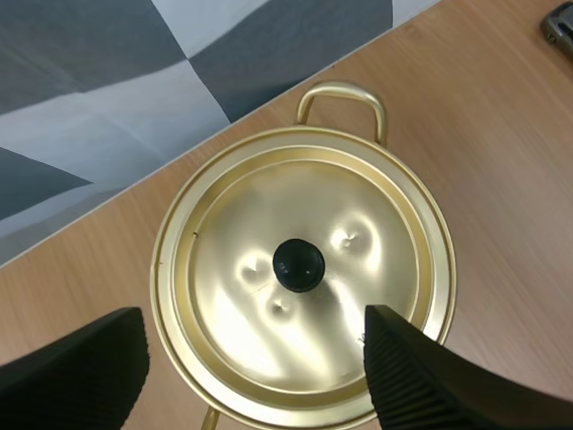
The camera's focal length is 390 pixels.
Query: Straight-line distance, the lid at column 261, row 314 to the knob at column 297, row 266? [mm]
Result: 46
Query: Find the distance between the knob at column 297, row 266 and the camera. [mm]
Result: 192
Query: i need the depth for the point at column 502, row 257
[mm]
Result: 273
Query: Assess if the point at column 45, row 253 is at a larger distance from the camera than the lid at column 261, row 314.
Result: Yes.
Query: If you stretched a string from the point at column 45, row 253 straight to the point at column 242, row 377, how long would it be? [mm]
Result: 210
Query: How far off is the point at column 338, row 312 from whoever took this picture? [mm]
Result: 214
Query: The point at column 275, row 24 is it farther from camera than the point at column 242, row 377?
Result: Yes.
